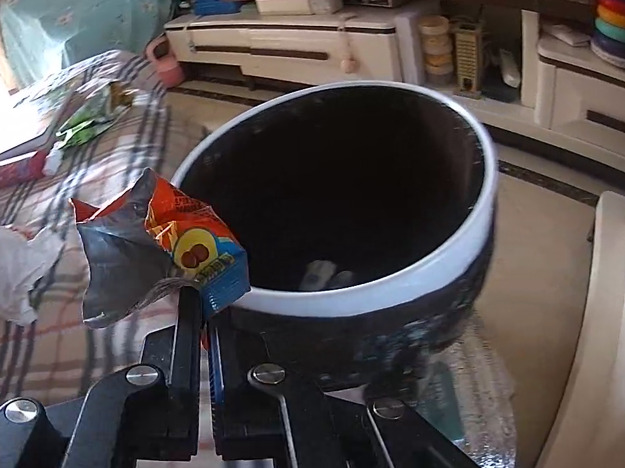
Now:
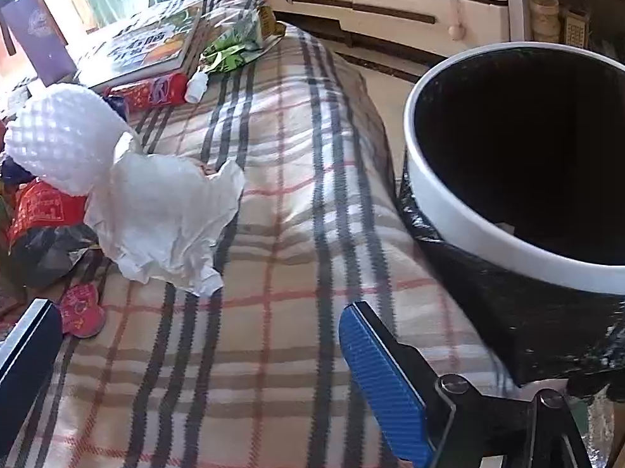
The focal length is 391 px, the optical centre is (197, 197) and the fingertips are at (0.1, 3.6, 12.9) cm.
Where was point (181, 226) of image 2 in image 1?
[8, 278]
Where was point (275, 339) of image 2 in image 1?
[62, 355]
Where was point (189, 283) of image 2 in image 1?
[15, 317]
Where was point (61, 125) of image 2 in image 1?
out of view
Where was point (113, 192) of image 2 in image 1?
out of view
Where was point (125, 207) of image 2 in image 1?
out of view
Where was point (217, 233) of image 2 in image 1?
[33, 281]
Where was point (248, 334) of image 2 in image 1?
[47, 352]
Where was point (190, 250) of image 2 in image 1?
[15, 294]
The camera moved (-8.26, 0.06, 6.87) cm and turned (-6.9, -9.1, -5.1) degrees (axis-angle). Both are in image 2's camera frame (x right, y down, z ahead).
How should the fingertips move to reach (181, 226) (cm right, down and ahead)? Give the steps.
Same point in image 1: (8, 278)
Lens distortion: too large to triangulate
Depth: about 18.4 cm
Right of the camera = (x - centre x) * depth / focal length = (181 - 197) * 18.4 / 391 = -0.8 cm
Down from the camera = (y - centre y) * depth / focal length = (226 - 197) * 18.4 / 391 = 1.4 cm
From the fingertips = (right, down, depth) - fingertips = (-0.8, 1.4, 18.4) - (0.1, 3.6, 12.9) = (-0.9, -2.2, 5.5) cm
Would closing now pinch that exact spot? no
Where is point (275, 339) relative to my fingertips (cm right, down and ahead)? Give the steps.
Same point in image 1: (62, 355)
Lens distortion: too large to triangulate
Depth: about 15.2 cm
Right of the camera: about 3.2 cm
Down from the camera: about 5.9 cm
From the fingertips = (right, down, depth) - fingertips = (3.2, 5.9, 15.2) - (0.1, 3.6, 12.9) = (3.1, 2.3, 2.3) cm
Would closing now pinch that exact spot? no
